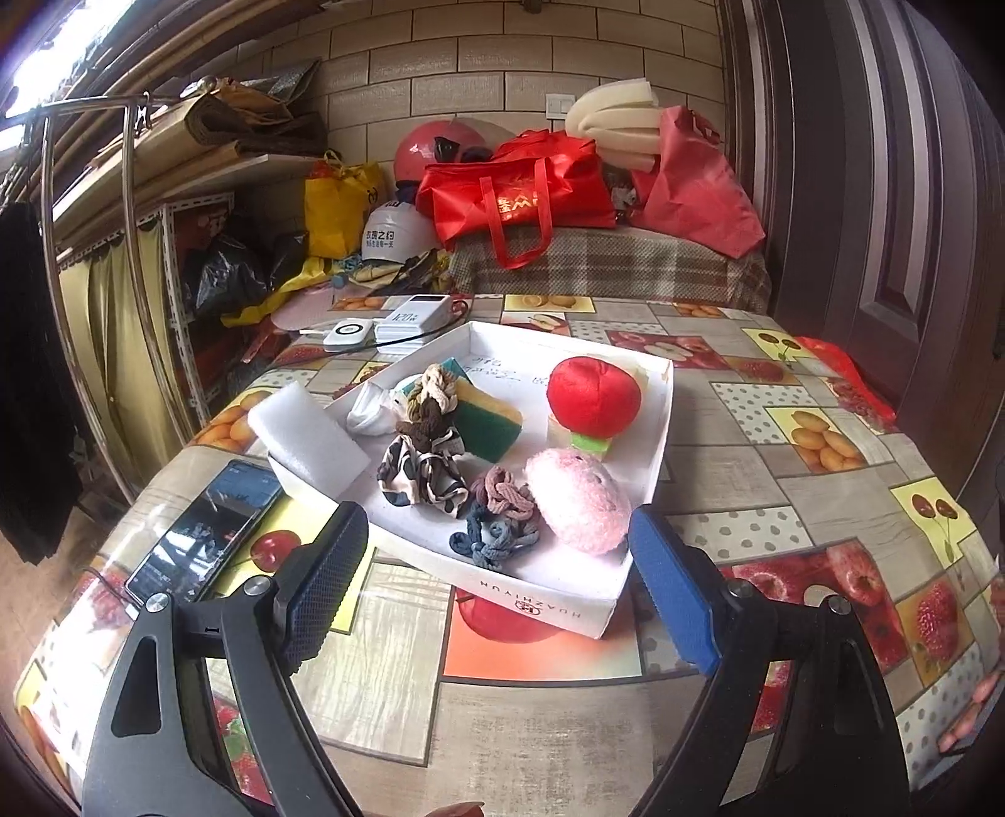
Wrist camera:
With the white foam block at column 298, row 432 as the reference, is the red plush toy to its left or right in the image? Right.
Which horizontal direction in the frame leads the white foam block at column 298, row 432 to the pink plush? Right.
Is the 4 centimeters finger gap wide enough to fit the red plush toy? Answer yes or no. No.
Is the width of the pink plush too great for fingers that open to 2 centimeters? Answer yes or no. Yes.
